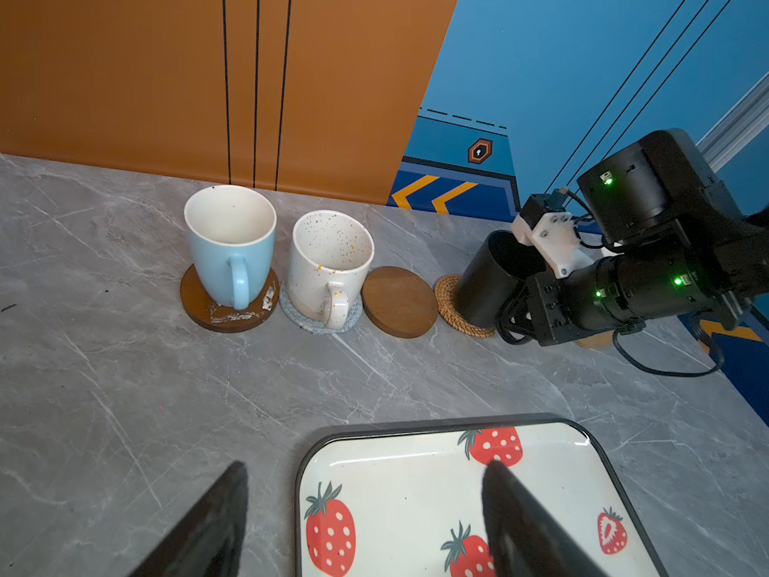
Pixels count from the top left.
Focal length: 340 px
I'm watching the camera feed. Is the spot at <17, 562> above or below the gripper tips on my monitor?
Below.
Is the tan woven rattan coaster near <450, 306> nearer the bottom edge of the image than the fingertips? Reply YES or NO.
NO.
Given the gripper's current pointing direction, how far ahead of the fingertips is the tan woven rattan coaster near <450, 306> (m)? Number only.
0.361
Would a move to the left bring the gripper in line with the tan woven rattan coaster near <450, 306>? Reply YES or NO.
NO.
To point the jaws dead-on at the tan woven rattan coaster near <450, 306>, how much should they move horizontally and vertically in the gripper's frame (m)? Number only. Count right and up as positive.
0.125, -0.150
